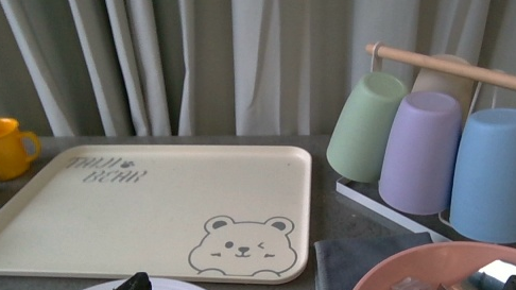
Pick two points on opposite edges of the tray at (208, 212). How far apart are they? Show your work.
True span ~ 38.3 cm
Edges: (2, 207), (308, 215)
Span in the image = sqrt((308 - 2)**2 + (215 - 207)**2) = 306 px
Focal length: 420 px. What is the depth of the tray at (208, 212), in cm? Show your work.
Distance = focal length * true span / span in the image = 420 * 38.3 / 306 = 52.6 cm
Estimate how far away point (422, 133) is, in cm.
38.0
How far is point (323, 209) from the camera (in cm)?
51.9
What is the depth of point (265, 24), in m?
0.570
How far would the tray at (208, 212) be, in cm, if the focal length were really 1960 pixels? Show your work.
Distance = focal length * true span / span in the image = 1960 * 38.3 / 306 = 245.3 cm
